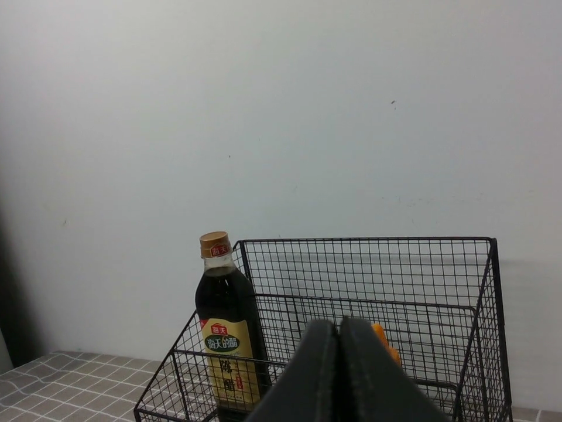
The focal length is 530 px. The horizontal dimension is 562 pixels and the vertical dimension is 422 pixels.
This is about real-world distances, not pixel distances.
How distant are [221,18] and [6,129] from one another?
0.552 meters

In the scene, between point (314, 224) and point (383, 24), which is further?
point (314, 224)

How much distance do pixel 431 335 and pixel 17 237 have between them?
871 mm

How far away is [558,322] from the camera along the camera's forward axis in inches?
23.41

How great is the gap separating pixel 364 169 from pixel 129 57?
0.413 metres

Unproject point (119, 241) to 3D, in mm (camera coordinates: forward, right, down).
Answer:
(970, -285, 55)

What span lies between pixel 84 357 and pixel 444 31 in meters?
0.941

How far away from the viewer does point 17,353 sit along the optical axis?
1265mm

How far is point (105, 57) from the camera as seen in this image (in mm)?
860

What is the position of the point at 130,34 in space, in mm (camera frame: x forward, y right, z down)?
(820, -223, -262)

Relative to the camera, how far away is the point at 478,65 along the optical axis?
0.564m

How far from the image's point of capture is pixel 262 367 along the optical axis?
65.8 centimetres

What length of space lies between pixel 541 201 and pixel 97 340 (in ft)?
2.897

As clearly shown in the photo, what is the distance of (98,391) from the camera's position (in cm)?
95.0

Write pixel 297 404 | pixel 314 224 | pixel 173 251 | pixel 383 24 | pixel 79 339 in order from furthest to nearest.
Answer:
pixel 79 339, pixel 173 251, pixel 314 224, pixel 383 24, pixel 297 404

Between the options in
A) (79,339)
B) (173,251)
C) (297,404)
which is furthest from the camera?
(79,339)

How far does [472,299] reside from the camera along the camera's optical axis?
0.643 meters

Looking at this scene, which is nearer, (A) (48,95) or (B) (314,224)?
(B) (314,224)

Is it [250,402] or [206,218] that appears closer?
[250,402]

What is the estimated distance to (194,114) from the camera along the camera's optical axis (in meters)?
0.796

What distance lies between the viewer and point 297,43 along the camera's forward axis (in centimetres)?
67.3

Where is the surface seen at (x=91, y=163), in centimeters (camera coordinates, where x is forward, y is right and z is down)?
(95.0, -32.7, -8.1)

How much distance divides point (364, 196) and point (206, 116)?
0.265m
